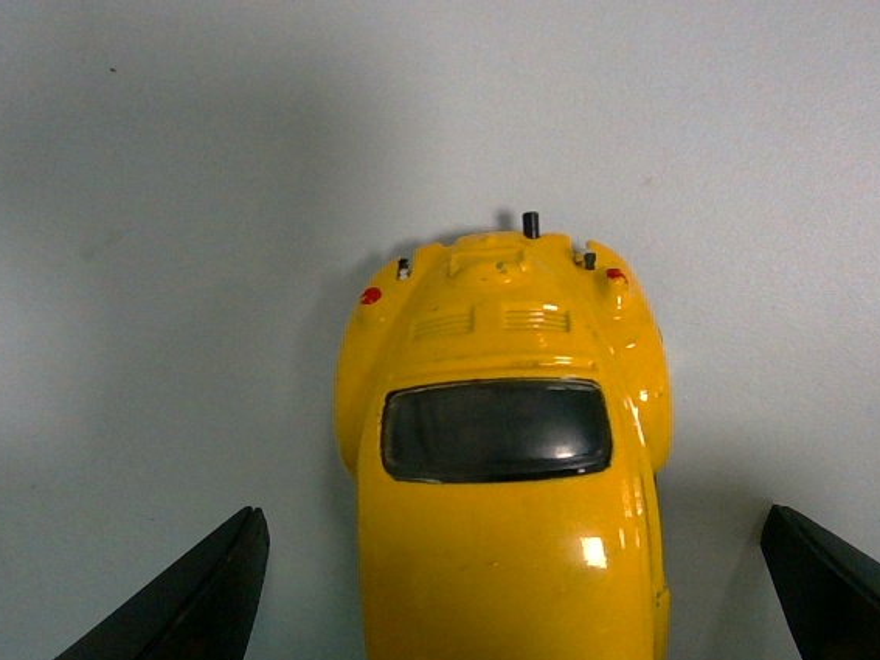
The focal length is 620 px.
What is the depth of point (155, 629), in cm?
6.9
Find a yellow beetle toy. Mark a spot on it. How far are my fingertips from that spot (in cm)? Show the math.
Where the fingertips would meet: at (505, 512), depth: about 10.2 cm
Yellow beetle toy: at (506, 530), depth: about 7.0 cm
Ahead = object depth - fingertip depth = 7.0 - 10.2 = -3.2 cm
Right of the fingertips: about -0.3 cm
Down from the fingertips: about -0.5 cm
Straight-line distance = sqrt(ahead^2 + right^2 + down^2) = sqrt((-3.2)^2 + (-0.3)^2 + (-0.5)^2) = 3.3 cm
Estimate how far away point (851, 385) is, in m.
0.097
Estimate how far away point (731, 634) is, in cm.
10.6
